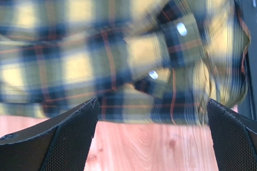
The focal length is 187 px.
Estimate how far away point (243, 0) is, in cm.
29.9
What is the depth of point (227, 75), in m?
0.31
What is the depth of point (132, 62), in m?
0.33
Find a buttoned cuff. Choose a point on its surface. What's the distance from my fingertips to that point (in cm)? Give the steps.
Where the fingertips would meet: pixel (152, 104), depth ≈ 14.9 cm
Buttoned cuff: pixel (181, 29), depth ≈ 32.0 cm
Forward = object depth - fingertip depth = 32.0 - 14.9 = 17.1 cm
Right of the fingertips ≈ 4.9 cm
Down from the fingertips ≈ -10.7 cm
Total distance = √(forward² + right² + down²) = √(17.1² + 4.9² + (-10.7)²) = 20.8 cm
